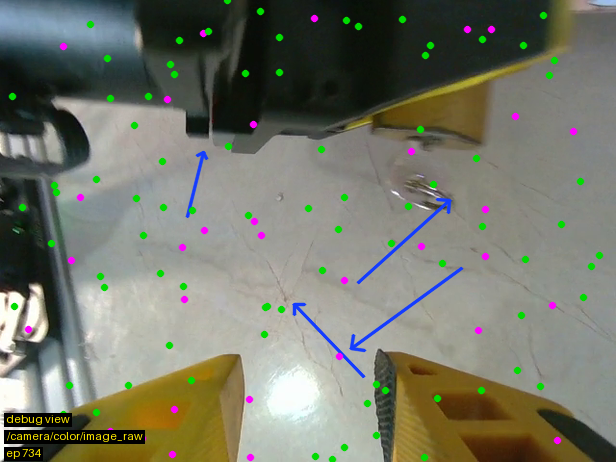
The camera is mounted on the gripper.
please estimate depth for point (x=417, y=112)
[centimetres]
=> 9.1 cm
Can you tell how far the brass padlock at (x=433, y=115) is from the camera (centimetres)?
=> 9.2 cm
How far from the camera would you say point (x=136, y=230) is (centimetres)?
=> 25.8 cm
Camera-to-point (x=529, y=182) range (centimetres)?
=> 14.6 cm
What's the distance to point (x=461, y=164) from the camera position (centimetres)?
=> 16.1 cm
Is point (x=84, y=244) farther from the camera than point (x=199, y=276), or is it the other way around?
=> point (x=84, y=244)
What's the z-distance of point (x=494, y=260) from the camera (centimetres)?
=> 14.6 cm
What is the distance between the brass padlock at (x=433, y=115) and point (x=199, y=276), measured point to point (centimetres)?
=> 16.6 cm
